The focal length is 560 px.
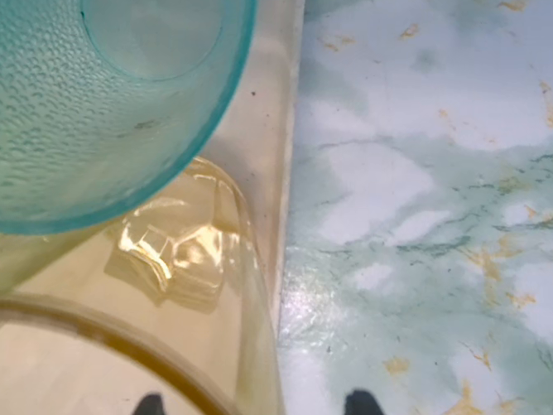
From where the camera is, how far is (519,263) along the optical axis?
0.742ft

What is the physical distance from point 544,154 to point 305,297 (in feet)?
0.341

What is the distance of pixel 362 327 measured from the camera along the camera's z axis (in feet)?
0.762

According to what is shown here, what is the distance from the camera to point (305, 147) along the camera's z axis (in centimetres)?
21.2

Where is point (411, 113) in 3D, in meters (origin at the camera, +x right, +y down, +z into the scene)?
(0.051, -0.034, 0.209)

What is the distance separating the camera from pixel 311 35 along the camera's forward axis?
0.656 feet

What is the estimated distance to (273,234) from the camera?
0.701 feet

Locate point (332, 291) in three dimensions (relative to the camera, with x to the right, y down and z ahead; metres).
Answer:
(0.022, 0.029, 0.228)

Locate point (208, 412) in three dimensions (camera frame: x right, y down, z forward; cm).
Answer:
(-0.9, 2.4, 7.7)

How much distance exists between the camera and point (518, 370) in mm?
239

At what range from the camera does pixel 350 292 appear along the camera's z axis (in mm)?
228

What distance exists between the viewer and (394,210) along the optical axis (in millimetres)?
219

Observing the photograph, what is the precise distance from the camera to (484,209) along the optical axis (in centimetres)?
22.0
